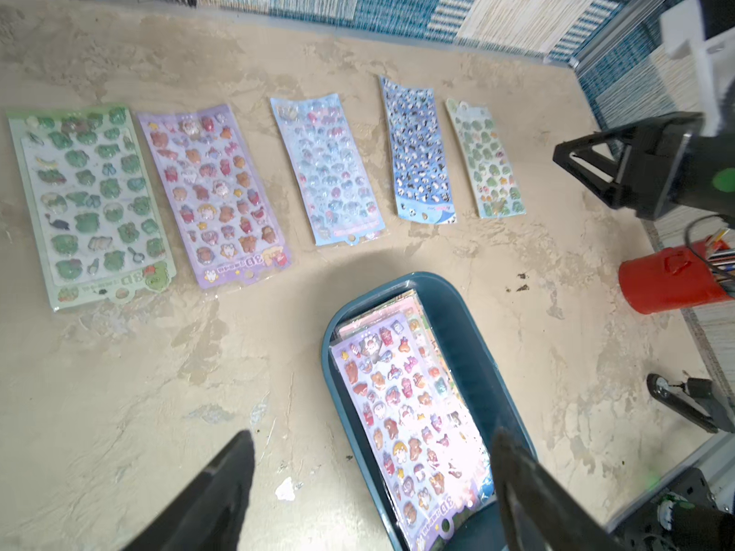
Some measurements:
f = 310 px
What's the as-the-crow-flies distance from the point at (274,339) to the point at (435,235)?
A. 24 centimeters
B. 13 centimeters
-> A
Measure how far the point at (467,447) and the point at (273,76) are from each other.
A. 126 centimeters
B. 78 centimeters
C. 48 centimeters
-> C
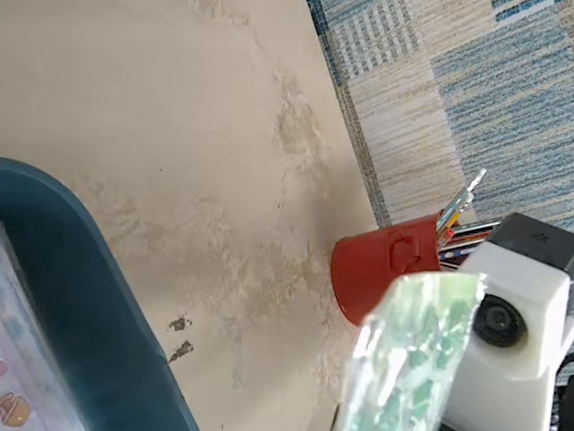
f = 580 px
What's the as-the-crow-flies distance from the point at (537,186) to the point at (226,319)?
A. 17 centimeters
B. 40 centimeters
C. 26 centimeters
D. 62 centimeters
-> B
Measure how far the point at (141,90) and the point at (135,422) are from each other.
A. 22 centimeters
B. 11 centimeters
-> A
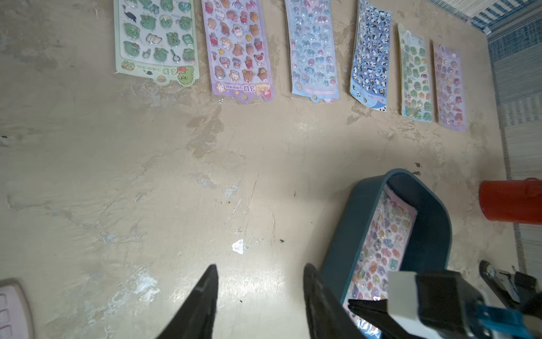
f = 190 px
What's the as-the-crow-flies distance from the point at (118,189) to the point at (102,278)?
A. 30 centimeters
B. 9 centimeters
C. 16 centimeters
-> B
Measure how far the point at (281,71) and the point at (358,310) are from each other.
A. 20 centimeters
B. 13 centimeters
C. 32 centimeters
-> C
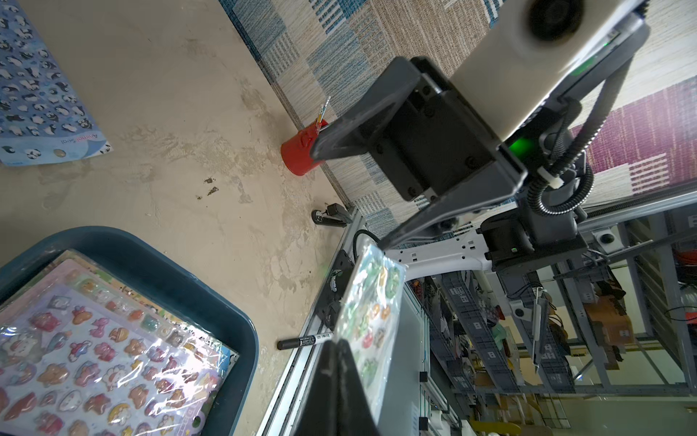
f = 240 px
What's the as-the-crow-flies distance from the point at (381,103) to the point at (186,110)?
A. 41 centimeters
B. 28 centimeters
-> A
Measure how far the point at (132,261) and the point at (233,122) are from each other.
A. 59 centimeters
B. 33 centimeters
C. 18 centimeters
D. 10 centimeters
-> B
